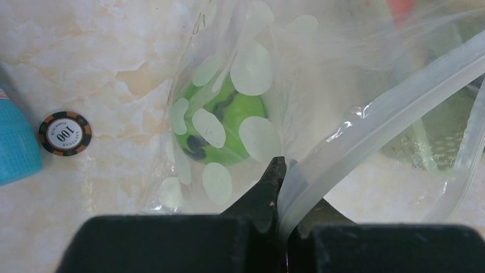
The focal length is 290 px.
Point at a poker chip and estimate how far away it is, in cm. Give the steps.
Location: (64, 129)
Edge pixels: (65, 111), (65, 155)
Apparent span = 155 - 111 = 44 px
Actual span ≈ 3.9 cm
Depth = focal length · actual span / apparent span = 290 · 3.9 / 44 = 25.7 cm
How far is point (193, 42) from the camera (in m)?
0.278
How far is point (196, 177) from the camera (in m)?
0.262
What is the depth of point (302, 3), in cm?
30.2
